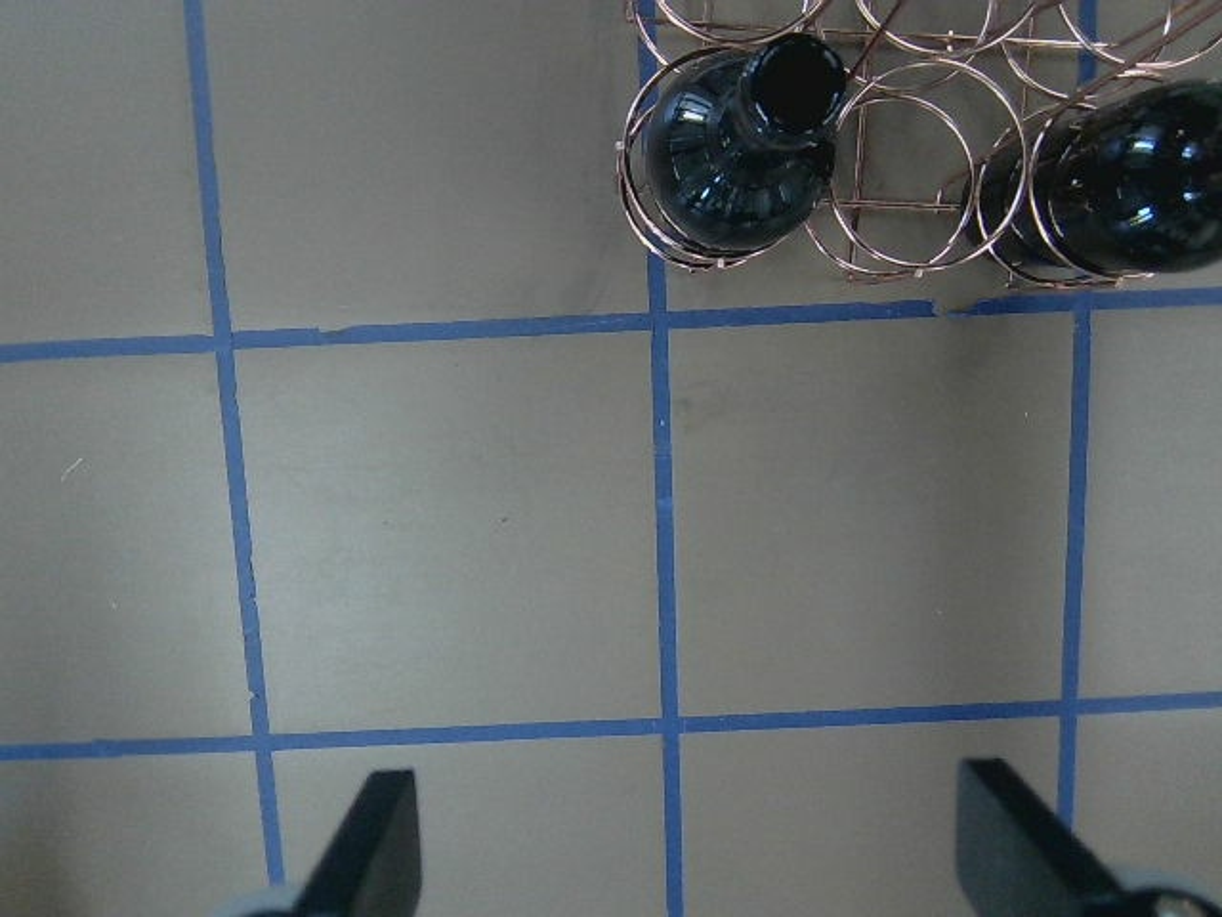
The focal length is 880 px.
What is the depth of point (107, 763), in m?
0.529
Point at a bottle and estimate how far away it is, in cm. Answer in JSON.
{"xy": [753, 186], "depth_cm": 30.6}
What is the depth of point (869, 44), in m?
0.461
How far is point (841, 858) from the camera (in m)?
0.538
